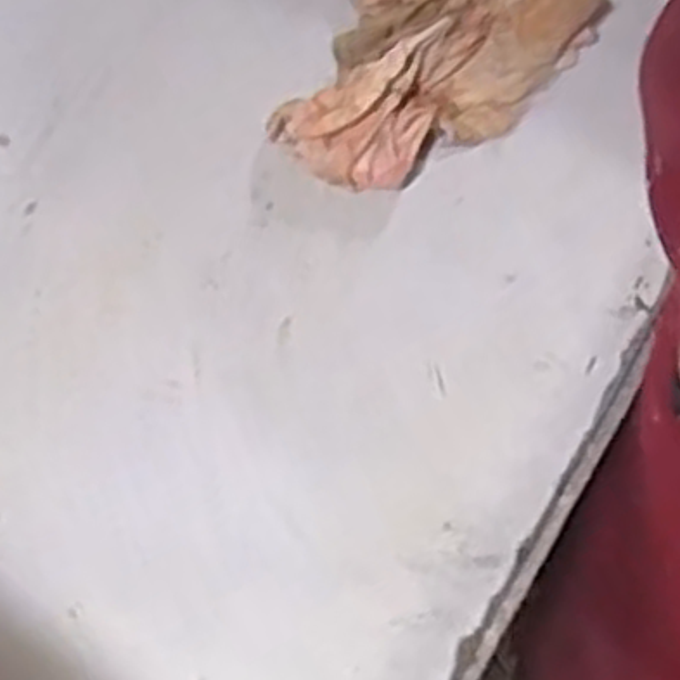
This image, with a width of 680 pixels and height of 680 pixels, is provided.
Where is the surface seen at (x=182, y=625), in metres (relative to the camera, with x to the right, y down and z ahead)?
(-0.064, 0.117, 0.513)

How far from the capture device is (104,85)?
581 mm

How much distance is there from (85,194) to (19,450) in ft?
0.40

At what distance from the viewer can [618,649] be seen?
55.9 cm

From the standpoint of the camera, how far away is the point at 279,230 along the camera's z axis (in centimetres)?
55.4

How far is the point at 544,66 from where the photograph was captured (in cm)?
54.6

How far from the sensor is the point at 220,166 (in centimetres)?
56.4

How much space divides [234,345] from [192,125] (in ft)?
0.37

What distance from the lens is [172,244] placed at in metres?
0.55

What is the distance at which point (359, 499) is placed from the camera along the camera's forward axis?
0.52 m

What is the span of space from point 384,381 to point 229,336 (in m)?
0.07

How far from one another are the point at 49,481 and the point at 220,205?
14.3 centimetres

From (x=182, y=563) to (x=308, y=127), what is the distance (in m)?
0.20

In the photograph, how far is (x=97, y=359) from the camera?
1.778 feet

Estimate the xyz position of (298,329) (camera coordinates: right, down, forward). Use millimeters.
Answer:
(-18, -5, 542)

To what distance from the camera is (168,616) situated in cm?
51.4

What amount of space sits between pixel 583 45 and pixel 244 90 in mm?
165

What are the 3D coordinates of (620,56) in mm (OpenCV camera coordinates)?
(135, -136, 558)
